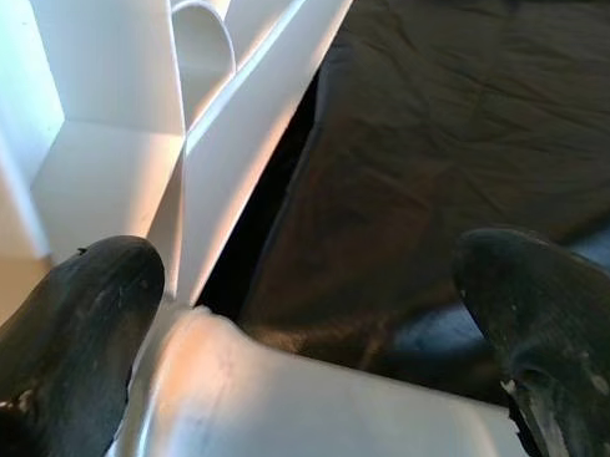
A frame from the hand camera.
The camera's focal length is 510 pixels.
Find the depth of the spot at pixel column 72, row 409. 6.4cm.
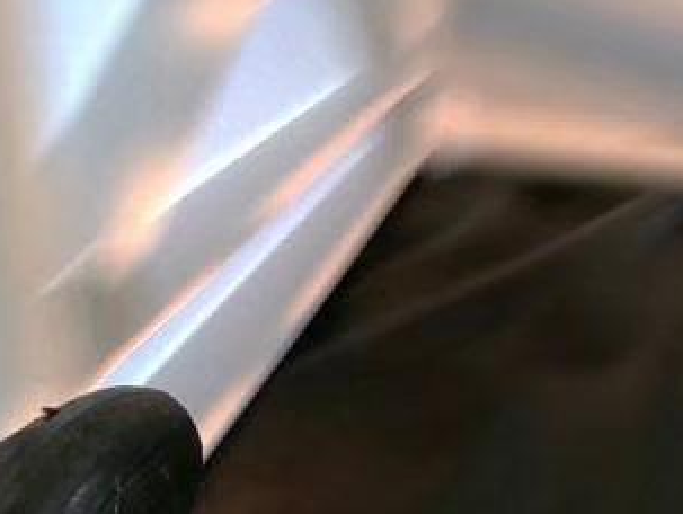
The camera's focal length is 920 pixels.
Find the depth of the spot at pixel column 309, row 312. 40.6cm.
